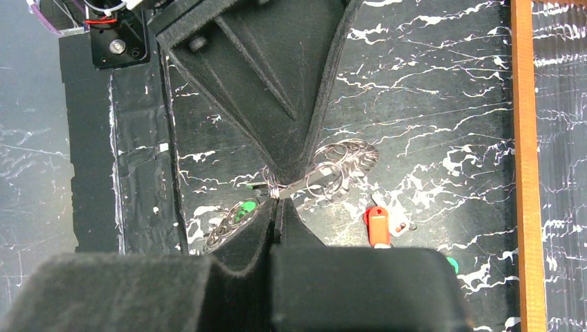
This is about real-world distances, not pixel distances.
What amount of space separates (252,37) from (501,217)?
1.176 feet

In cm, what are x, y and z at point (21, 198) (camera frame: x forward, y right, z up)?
(34.9, -32.0, -3.5)

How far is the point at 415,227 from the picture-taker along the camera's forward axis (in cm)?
33.9

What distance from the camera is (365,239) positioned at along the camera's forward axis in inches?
13.28

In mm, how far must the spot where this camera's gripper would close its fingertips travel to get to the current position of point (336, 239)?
206

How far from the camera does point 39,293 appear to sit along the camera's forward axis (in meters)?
0.031

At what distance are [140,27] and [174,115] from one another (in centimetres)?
12.9

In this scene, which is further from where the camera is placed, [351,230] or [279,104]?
[351,230]

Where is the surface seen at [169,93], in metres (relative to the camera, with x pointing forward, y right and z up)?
(0.371, -0.154, 0.094)

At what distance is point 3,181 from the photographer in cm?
35.4

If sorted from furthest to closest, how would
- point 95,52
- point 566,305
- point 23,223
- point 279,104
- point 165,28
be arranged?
1. point 95,52
2. point 23,223
3. point 566,305
4. point 279,104
5. point 165,28

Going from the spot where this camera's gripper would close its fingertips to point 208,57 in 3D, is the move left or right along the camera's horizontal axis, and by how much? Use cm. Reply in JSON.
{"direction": "left", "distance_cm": 2.4}

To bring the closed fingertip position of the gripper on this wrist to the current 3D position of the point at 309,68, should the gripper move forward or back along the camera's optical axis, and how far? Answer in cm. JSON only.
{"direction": "back", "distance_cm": 3.6}

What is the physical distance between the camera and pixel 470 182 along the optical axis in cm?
34.7

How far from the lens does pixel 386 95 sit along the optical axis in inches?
14.45

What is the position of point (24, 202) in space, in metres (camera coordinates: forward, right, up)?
(0.349, -0.317, -0.039)

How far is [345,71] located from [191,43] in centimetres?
29.5

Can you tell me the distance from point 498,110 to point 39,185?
0.558m

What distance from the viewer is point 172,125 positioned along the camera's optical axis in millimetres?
363

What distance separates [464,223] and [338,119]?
0.187m

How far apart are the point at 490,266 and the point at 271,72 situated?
34.6cm

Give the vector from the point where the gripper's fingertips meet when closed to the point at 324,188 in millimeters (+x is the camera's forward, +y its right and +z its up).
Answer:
(199, 44, -5)

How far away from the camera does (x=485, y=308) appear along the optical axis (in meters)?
0.324

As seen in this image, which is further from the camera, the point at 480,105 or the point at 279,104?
the point at 480,105

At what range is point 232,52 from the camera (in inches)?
4.38

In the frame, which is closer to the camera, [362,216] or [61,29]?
[362,216]

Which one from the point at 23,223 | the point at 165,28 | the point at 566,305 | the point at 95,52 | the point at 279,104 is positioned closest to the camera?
the point at 165,28
